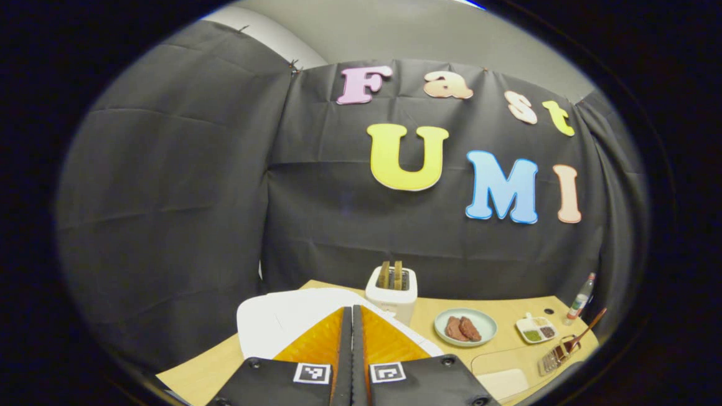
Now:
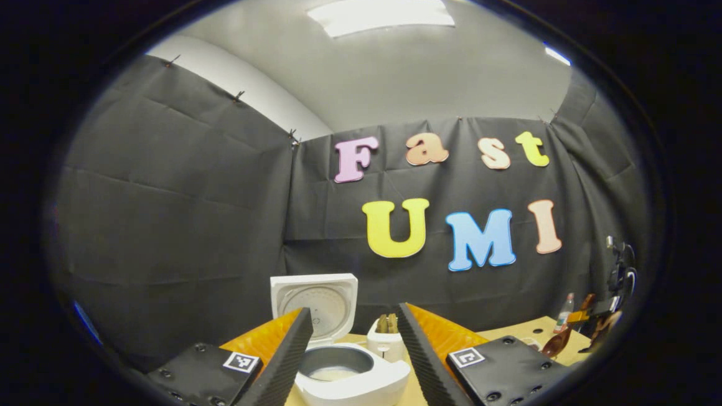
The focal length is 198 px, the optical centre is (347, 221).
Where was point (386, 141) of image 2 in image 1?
[402, 72]
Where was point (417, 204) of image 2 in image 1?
[435, 133]
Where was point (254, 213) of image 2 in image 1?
[236, 133]
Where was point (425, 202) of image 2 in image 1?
[444, 133]
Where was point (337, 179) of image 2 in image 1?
[339, 100]
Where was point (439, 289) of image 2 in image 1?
[451, 239]
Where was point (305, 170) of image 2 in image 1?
[304, 93]
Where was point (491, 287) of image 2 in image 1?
[508, 248]
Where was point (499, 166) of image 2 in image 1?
[526, 119]
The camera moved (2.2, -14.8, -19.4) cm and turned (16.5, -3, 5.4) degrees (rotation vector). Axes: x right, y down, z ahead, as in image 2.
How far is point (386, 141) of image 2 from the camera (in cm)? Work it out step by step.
Match in image 1: (402, 72)
Lens distortion: too large to triangulate
Depth ≈ 124.9 cm
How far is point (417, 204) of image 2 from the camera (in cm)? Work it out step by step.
Match in image 1: (435, 133)
Lens distortion: too large to triangulate
Depth ≈ 102.7 cm
